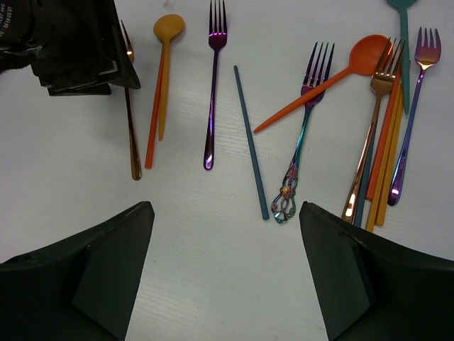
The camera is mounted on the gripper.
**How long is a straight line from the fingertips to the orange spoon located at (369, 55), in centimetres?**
26.9

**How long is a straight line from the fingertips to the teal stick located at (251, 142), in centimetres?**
17.6

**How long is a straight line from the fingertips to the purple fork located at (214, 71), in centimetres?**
23.6

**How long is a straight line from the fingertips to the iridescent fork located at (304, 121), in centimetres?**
19.5

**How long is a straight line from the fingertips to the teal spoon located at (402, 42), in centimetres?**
30.0

